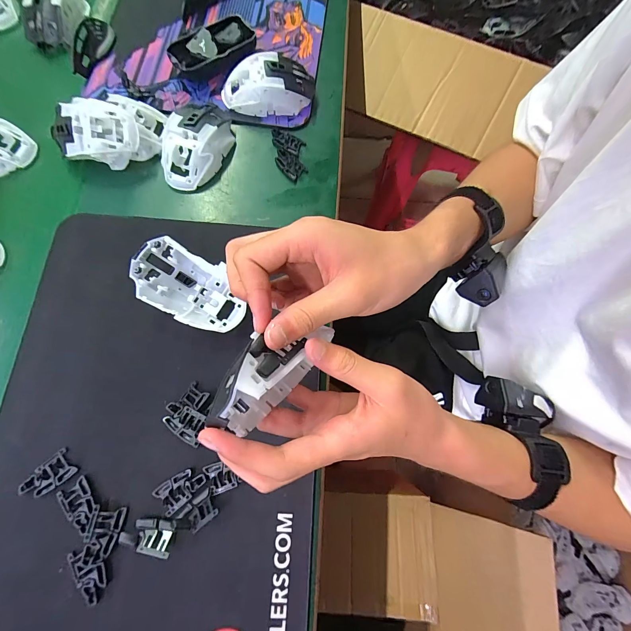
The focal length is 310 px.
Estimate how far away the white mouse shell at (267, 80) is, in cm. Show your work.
Endpoints: (222, 89), (314, 89)
Actual size ≈ 11.7 cm
Size in the image = 314 - 222 = 92 px
Distance from the camera = focal length * actual size / size in the image = 310 * 11.7 / 92 = 39.4 cm
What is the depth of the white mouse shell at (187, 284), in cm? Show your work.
Endpoints: (131, 258), (246, 313)
Actual size ≈ 12.9 cm
Size in the image = sqrt((246 - 131)^2 + (313 - 258)^2) = 127 px
Distance from the camera = focal length * actual size / size in the image = 310 * 12.9 / 127 = 31.5 cm
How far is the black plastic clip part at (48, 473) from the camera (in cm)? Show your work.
Endpoints: (17, 493), (68, 453)
Actual size ≈ 5.7 cm
Size in the image = sqrt((68 - 17)^2 + (493 - 453)^2) = 65 px
Distance from the camera = focal length * actual size / size in the image = 310 * 5.7 / 65 = 27.2 cm
